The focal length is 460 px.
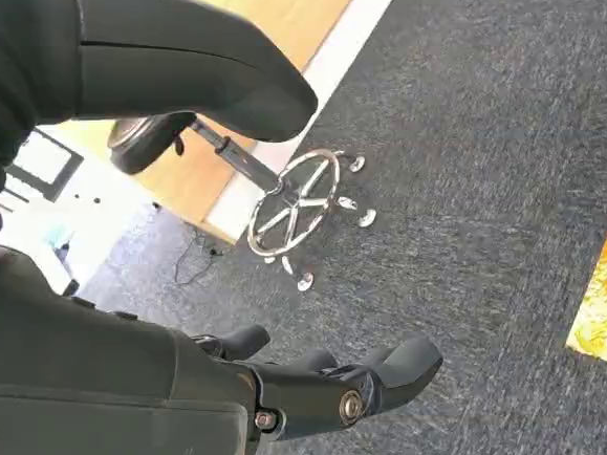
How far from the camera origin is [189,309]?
1.383 meters

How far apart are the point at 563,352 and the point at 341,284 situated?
0.452 m

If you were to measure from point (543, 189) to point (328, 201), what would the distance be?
0.450 m

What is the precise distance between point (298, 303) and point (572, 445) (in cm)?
60.0

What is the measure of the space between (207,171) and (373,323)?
0.774 meters

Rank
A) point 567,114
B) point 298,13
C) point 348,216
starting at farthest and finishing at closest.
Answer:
point 298,13
point 348,216
point 567,114

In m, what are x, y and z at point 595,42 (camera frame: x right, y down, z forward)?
(0.509, -0.323, 0.774)

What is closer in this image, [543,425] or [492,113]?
[543,425]

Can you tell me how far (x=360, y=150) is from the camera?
3.682ft

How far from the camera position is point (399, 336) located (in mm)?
774

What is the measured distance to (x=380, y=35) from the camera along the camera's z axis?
1.353 m

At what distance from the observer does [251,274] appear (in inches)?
47.45

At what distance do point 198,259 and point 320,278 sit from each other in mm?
677

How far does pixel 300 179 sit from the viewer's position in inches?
48.40

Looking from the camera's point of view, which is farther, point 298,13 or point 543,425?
point 298,13

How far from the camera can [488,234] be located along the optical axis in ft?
2.438

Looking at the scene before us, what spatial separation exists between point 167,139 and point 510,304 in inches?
24.60

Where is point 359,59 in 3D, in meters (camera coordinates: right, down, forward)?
(0.168, -0.508, 1.371)

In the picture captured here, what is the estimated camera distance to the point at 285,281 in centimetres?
108.5

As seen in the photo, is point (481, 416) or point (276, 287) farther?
point (276, 287)

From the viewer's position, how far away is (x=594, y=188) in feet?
2.127

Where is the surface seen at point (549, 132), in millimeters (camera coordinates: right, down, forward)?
(416, -160, 753)

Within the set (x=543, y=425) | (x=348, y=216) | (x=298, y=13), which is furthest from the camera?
(x=298, y=13)
